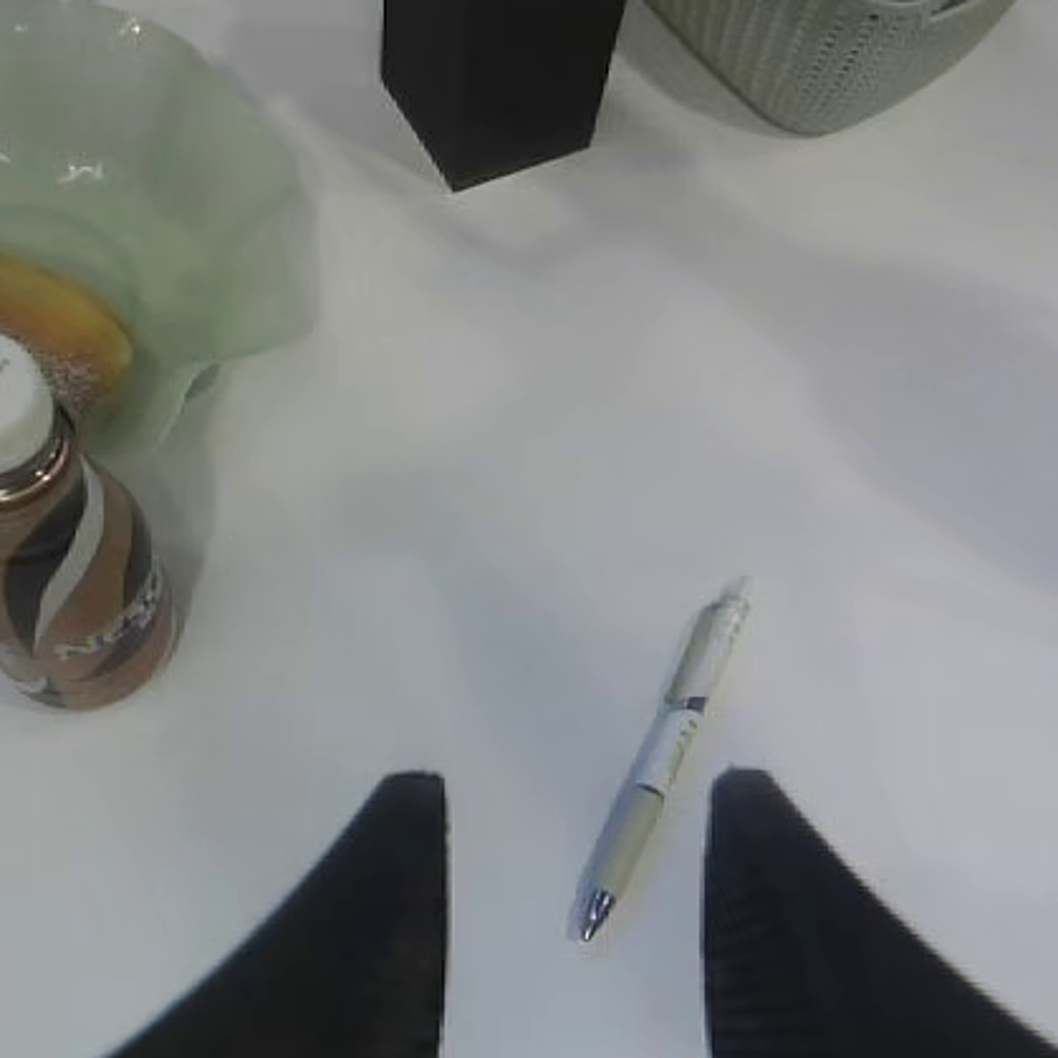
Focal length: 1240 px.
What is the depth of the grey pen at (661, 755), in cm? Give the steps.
True size: about 14.9 cm
Endpoints: (581, 936), (740, 578)
Apparent size = sqrt((740 - 581)^2 + (936 - 578)^2) = 392 px
Distance = focal length * true size / apparent size = 1240 * 14.9 / 392 = 47.1 cm
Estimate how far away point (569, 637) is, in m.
0.463
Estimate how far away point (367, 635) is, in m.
0.451
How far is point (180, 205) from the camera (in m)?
0.499
